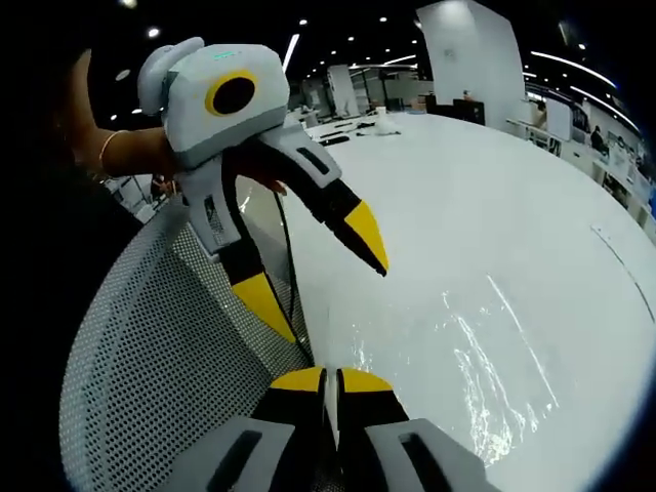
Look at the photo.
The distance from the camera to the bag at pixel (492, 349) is 5.7 inches.
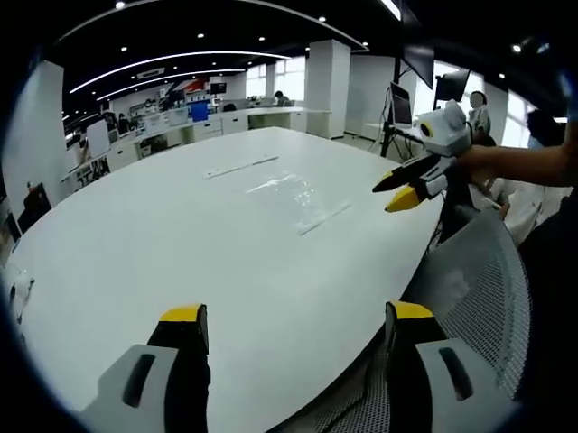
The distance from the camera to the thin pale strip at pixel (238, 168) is 24.3 inches.
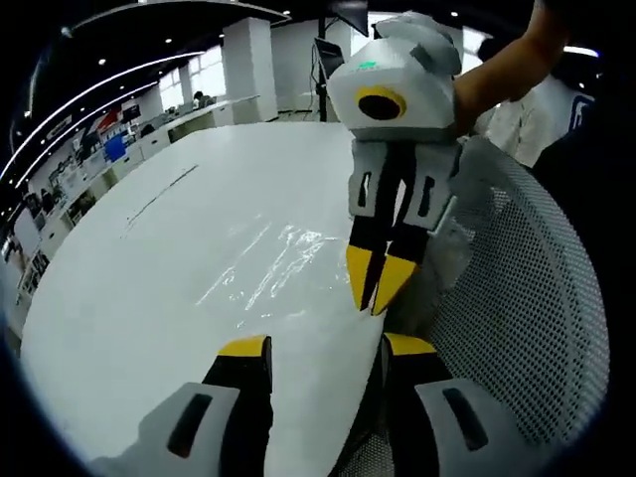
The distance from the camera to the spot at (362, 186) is 6.1 inches.
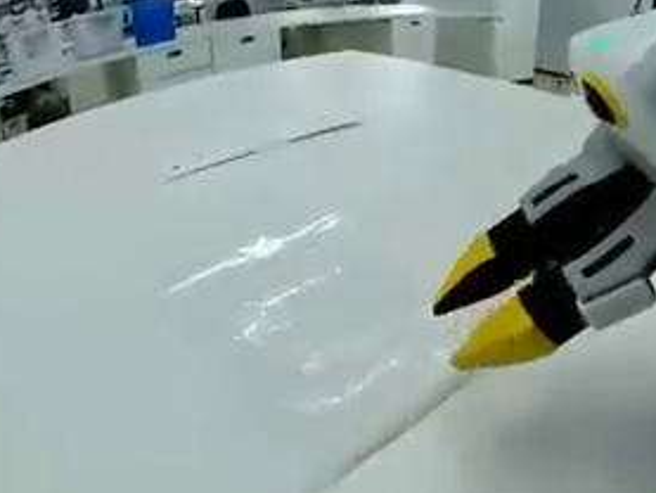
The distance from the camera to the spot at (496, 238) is 9.5 inches.
